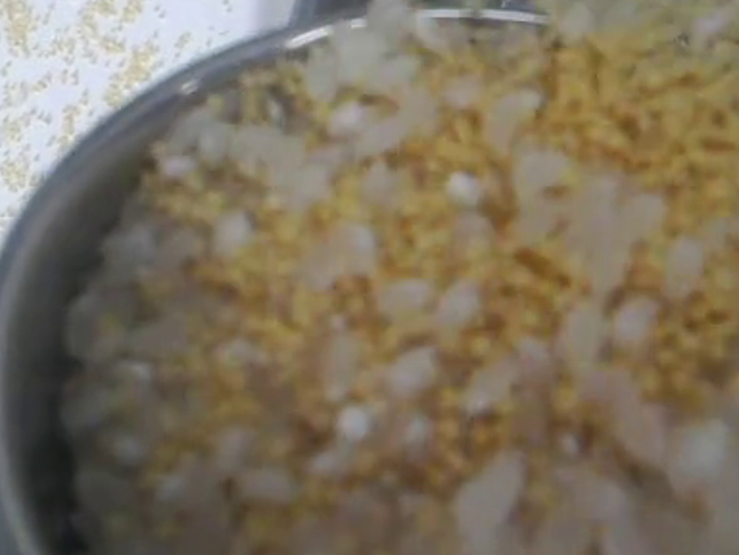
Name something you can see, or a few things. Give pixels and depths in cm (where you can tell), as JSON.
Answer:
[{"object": "grains", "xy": [505, 402], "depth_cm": 7.2}, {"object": "small steel cup", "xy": [8, 365]}]

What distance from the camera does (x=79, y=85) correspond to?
0.271 metres

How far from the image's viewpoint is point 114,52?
10.38 inches

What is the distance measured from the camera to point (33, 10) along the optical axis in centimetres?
28.3

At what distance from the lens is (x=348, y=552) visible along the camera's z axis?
70mm

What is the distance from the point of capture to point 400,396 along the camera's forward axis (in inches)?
2.87

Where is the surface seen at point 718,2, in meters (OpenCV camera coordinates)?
(0.061, -0.048, 0.161)

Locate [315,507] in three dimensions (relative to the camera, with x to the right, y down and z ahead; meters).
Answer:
(-0.004, 0.017, 0.072)

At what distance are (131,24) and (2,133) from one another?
0.059 metres

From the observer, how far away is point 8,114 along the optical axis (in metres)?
0.288

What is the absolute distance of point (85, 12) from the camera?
0.270m

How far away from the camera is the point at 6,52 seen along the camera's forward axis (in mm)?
289
